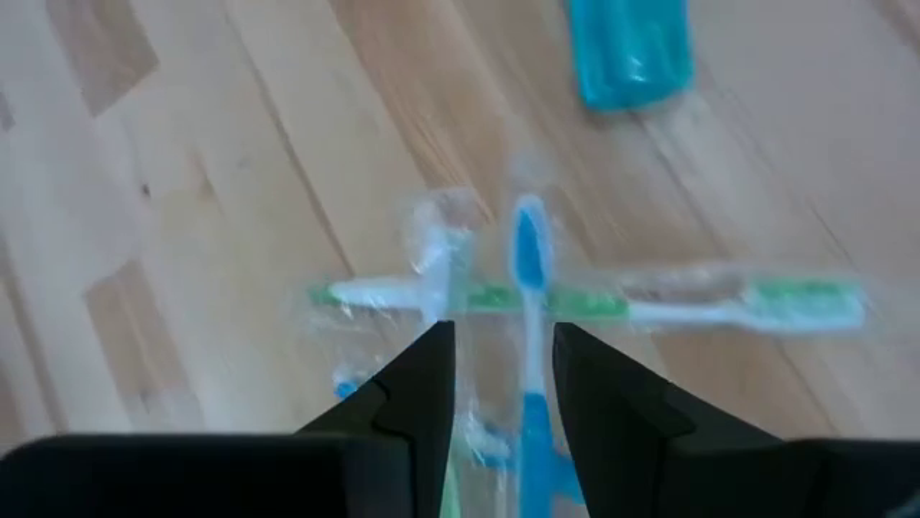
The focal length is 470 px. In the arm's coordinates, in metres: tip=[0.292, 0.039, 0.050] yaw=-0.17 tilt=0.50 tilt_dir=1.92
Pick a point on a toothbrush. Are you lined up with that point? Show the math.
Toothbrush: at (532, 252)
Where the gripper would land: (535, 326)
Error right in the image ≈ 0.000 m
Error up in the image ≈ 0.026 m
Image right, in the arm's axes = (cos(yaw), sin(yaw)) = (cos(-0.17), sin(-0.17)) = (0.986, -0.169)
Image up, in the arm's axes = (-sin(yaw), cos(yaw)) = (0.169, 0.986)
Move = error right · image right + error up · image up = 0.000 · (0.986, -0.169) + 0.026 · (0.169, 0.986) = (0.004, 0.026) m
Goal = tip + move = (0.292, 0.039) + (0.004, 0.026) = (0.296, 0.065) m
Length of the move = √(0.004² + 0.026²) = 0.026 m
Lined up (within 0.02 m)? 0.026 ≥ 0.02, so no
